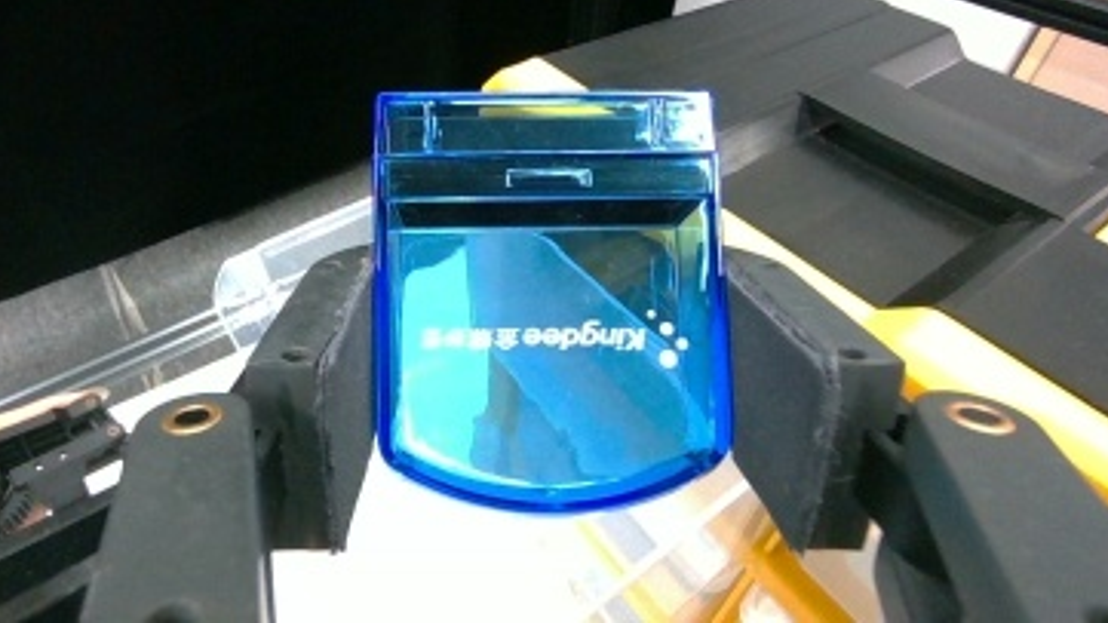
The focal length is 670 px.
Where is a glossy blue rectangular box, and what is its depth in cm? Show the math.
Location: (554, 375)
Endpoints: (552, 96), (552, 510)
Size in the image = 510 - 96 = 414 px
Actual size ≈ 6.3 cm
Depth = focal length * actual size / size in the image = 670 * 6.3 / 414 = 10.2 cm
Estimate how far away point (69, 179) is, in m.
1.20
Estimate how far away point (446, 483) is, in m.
0.09
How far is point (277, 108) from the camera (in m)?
1.31
